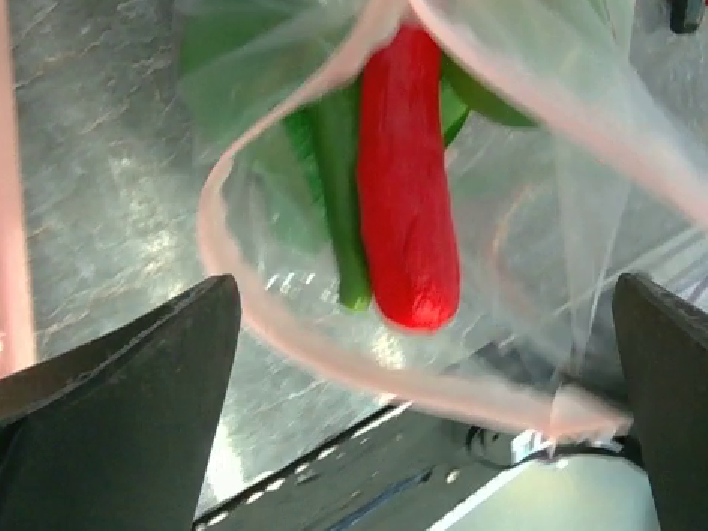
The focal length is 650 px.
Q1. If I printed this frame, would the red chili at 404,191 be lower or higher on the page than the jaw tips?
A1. higher

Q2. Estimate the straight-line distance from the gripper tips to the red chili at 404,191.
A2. 6.2 cm

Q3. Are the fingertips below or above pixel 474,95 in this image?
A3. below

